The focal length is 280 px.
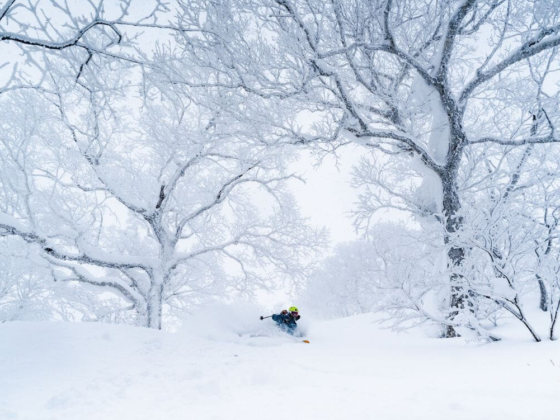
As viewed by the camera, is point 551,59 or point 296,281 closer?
point 551,59

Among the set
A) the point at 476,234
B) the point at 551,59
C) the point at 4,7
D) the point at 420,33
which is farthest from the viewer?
the point at 551,59

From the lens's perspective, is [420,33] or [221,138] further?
[221,138]

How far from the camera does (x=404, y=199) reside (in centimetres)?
703

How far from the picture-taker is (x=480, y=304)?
448cm

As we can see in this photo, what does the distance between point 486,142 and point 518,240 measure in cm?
332

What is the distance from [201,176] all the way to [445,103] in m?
8.23

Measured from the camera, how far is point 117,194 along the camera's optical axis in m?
8.51

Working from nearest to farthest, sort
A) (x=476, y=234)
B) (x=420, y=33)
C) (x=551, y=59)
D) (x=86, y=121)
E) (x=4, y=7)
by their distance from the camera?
(x=4, y=7)
(x=476, y=234)
(x=420, y=33)
(x=551, y=59)
(x=86, y=121)

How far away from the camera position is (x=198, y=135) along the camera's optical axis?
7616 mm

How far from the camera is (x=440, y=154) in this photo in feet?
20.3

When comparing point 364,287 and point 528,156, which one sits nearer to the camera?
point 528,156

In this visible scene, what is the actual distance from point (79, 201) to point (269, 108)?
7.68 meters

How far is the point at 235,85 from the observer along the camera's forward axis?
17.2 feet

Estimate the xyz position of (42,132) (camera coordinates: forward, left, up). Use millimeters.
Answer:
(8331, 7122, 2309)

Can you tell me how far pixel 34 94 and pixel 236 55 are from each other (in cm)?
665

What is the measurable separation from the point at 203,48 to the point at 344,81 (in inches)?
101

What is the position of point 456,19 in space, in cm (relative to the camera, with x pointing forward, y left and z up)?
(460, -276, 299)

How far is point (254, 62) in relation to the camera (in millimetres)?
4957

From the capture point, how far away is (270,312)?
398 inches

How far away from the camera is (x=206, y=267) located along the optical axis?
1234cm

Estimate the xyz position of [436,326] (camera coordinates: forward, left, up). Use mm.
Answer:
(5995, -3245, -2437)

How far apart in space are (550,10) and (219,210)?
9265 millimetres
